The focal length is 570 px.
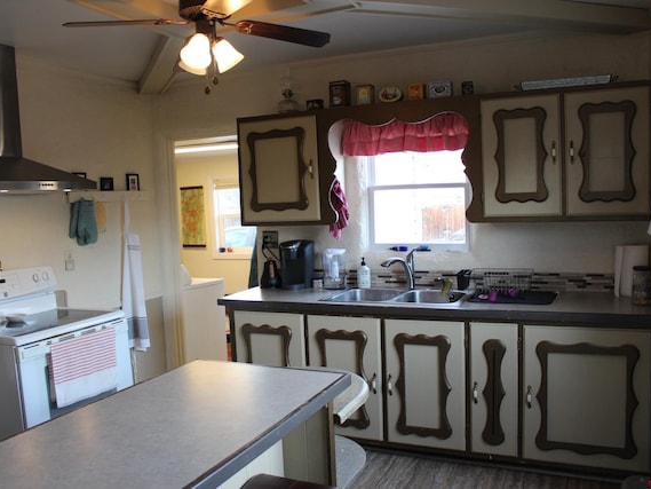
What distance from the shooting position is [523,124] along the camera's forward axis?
9.89 ft

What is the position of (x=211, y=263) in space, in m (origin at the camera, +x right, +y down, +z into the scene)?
(-1.51, 0.26, 7.53)

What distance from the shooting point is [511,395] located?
9.53ft

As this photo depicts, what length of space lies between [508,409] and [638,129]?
154 centimetres

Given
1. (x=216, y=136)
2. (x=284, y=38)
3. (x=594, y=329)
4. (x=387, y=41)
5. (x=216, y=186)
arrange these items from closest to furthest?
(x=284, y=38) < (x=594, y=329) < (x=387, y=41) < (x=216, y=136) < (x=216, y=186)

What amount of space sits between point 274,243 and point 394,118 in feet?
4.34

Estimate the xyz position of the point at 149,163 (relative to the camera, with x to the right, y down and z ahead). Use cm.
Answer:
(-135, -62, 436)

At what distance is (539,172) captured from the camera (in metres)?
3.00

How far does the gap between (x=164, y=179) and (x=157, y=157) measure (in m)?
0.18

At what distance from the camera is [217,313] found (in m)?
4.90

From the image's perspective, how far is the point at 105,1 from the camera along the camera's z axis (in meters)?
2.71

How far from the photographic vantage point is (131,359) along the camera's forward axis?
3.76m

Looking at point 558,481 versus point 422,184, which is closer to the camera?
point 558,481

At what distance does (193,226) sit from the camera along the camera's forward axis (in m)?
7.64

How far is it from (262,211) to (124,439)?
8.12 ft

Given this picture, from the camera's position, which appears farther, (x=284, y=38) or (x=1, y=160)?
(x=1, y=160)

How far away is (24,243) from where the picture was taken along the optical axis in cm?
345

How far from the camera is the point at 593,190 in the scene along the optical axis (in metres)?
2.92

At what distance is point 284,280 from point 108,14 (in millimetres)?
1878

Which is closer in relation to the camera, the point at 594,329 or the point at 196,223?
the point at 594,329

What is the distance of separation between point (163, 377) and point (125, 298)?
2.22 meters

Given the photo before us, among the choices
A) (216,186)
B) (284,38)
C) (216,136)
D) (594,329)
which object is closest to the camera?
(284,38)

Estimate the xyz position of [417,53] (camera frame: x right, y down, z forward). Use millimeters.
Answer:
(571, -1193, 3552)
